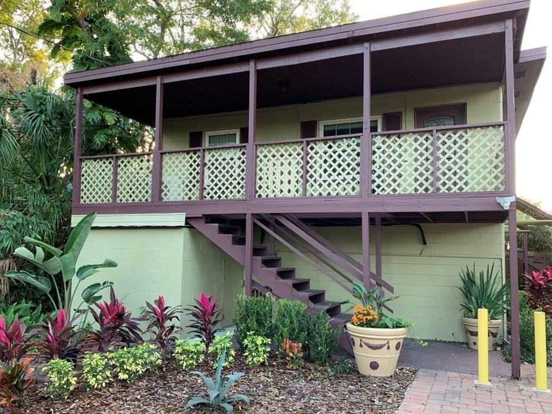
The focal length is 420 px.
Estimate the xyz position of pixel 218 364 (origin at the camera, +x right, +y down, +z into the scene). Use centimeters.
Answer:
(-64, 172, 458)

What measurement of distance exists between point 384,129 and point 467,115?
5.02ft

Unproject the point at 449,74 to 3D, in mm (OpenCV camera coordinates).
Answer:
(3111, -2375, 7707)

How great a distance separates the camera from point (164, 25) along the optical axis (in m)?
15.3

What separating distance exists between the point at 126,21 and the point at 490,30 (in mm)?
10848

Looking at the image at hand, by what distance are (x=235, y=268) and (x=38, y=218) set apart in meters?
4.43

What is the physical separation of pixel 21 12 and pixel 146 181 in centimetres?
1531

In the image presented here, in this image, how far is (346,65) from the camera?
7.39 m

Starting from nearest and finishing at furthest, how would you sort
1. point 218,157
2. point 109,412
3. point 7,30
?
1. point 109,412
2. point 218,157
3. point 7,30

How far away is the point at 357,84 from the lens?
8355 mm

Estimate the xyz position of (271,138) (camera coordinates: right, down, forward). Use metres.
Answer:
(-0.11, -1.61, 9.91)

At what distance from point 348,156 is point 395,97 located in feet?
6.61

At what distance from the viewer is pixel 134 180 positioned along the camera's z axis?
834 centimetres

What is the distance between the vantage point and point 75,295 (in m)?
8.63

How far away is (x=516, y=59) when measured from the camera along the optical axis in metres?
6.93

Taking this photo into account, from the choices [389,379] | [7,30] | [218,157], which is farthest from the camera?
[7,30]

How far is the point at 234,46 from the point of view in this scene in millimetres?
7285

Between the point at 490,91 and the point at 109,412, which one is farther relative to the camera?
the point at 490,91

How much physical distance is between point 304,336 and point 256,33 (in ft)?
54.7

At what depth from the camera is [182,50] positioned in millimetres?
15340

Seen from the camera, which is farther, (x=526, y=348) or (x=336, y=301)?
(x=336, y=301)

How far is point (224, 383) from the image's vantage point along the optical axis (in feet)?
14.6

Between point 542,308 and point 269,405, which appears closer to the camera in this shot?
point 269,405
